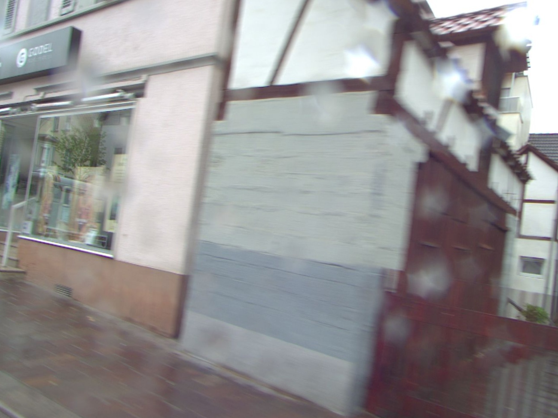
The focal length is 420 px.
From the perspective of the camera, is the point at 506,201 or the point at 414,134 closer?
the point at 414,134

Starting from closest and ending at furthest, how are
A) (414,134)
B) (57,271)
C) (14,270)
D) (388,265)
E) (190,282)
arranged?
(388,265) < (414,134) < (190,282) < (57,271) < (14,270)

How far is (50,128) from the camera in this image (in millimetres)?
8315

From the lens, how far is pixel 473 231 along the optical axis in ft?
20.6

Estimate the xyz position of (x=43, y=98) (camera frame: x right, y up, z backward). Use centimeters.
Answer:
(-423, 191, -818)

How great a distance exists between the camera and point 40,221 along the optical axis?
8759mm

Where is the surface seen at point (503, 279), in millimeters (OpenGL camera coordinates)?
(4570, -1369, -8219)

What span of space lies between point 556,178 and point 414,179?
11.9m

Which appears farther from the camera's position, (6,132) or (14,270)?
(6,132)

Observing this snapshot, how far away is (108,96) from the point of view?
6882mm

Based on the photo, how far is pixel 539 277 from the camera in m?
13.3

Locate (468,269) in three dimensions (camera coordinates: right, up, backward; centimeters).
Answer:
(290, -89, -624)

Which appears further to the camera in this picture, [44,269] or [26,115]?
[26,115]

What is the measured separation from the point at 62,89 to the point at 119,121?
3.95 ft

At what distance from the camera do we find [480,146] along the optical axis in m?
6.12

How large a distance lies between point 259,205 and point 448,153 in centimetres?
243

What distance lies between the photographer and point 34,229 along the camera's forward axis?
8079 mm

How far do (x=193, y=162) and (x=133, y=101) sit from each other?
178 cm

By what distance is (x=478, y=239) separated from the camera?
21.6 ft

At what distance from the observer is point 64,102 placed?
25.5 feet

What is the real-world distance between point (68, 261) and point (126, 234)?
4.70 ft

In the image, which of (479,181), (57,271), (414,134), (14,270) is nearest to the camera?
(414,134)

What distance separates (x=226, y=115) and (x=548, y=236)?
12702 mm
